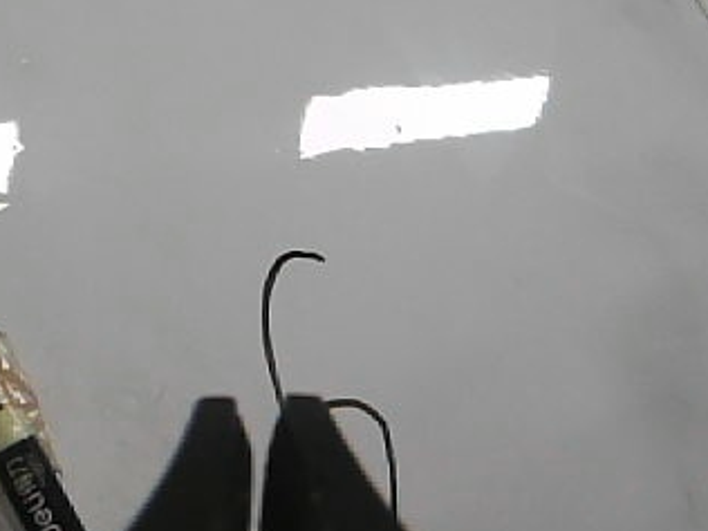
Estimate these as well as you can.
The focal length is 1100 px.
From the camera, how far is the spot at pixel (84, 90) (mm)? 364 mm.
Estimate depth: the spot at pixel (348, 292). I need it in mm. 397 mm.
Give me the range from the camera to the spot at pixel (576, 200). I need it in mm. 512 mm.
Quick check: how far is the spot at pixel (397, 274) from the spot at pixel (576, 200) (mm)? 132 mm.
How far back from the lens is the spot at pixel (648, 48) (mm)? 622 mm.
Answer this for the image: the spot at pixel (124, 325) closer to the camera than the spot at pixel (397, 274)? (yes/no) Yes.
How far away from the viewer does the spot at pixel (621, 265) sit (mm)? 509 mm.
